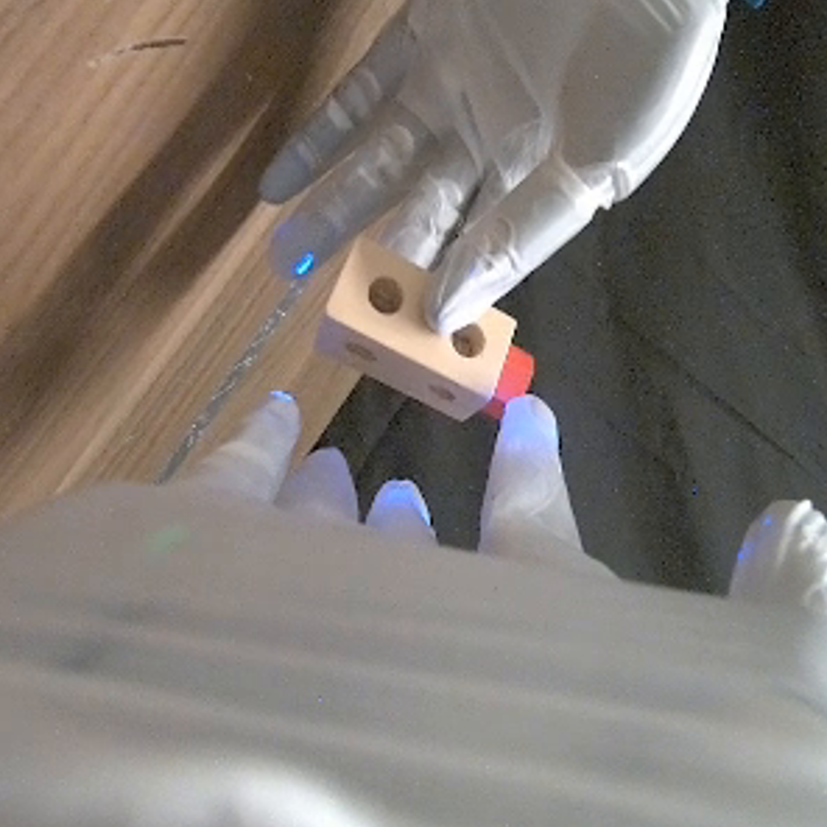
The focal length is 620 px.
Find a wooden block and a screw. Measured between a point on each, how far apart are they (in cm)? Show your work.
Wooden block: pixel (417, 325), depth ≈ 20.3 cm
Screw: pixel (512, 367), depth ≈ 22.2 cm
Offset across the image ≈ 3.4 cm
Depth offset = 22.2 - 20.3 = 1.9 cm
Straight-line distance = √(offset across the image² + depth offset²) = √(3.4² + 1.9²) = 3.9 cm
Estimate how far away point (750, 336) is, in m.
0.692
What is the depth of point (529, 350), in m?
0.670
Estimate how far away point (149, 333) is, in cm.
28.3
